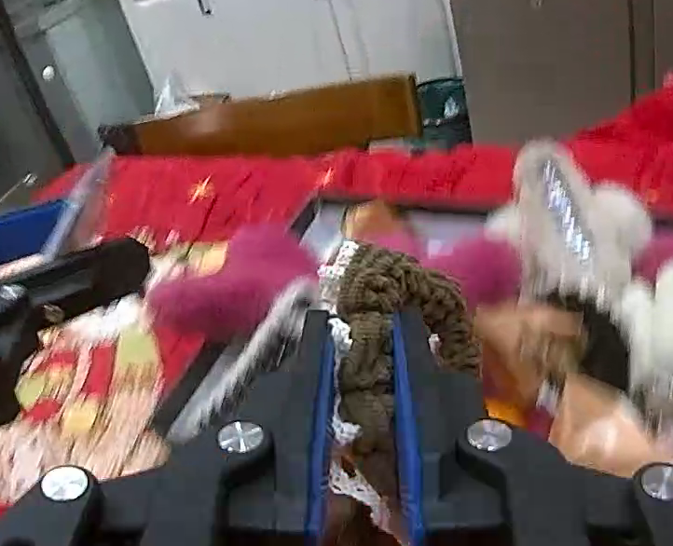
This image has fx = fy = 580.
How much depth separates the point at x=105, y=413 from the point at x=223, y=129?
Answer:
Just about 13.6 in.
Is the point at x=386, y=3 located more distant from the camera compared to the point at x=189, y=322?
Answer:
Yes
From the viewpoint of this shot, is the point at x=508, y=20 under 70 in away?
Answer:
Yes
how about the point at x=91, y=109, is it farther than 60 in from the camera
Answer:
Yes
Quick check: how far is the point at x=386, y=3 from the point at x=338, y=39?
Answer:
About 8.4 in, straight-line.
